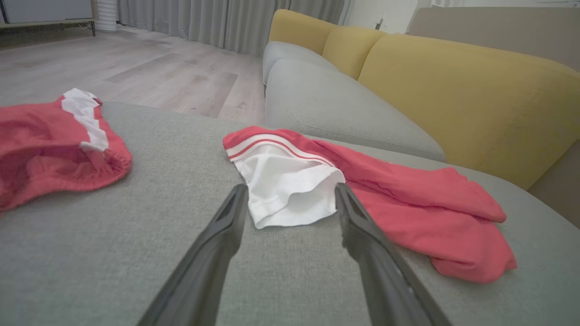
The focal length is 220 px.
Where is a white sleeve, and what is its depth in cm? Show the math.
Position in the image: (285, 189)
Opposite edges: (273, 133), (308, 224)
Apparent size = sqrt((308 - 273)**2 + (224 - 133)**2) = 97 px
Real size ~ 11.3 cm
Depth = focal length * real size / apparent size = 220 * 11.3 / 97 = 25.6 cm
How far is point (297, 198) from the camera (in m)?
0.24
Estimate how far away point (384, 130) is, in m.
0.67
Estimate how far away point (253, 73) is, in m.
2.38
